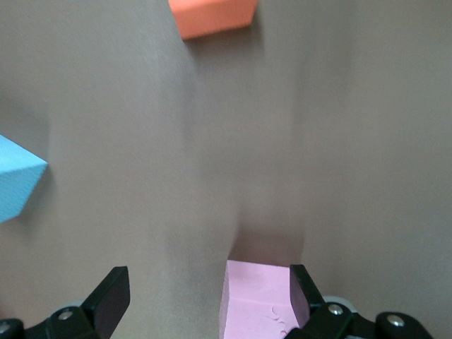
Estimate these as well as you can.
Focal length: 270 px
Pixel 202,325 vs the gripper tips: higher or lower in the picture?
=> Pixel 202,325 is lower in the picture.
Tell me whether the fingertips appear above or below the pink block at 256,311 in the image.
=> The fingertips appear above the pink block at 256,311 in the image.
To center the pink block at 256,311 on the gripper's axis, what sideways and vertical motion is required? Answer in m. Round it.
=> Aligning the claw with the pink block at 256,311 in the gripper's frame takes 0.03 meters to the right and 0.05 meters down.
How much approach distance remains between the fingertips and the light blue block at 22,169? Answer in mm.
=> About 60 millimeters along the axis.
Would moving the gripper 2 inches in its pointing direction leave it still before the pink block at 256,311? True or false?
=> False
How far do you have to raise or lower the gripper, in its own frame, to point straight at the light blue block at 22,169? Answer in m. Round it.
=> The gripper's vertical error to the light blue block at 22,169, expressed in its own frame, is 0.05 meters up.
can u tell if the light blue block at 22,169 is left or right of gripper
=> left
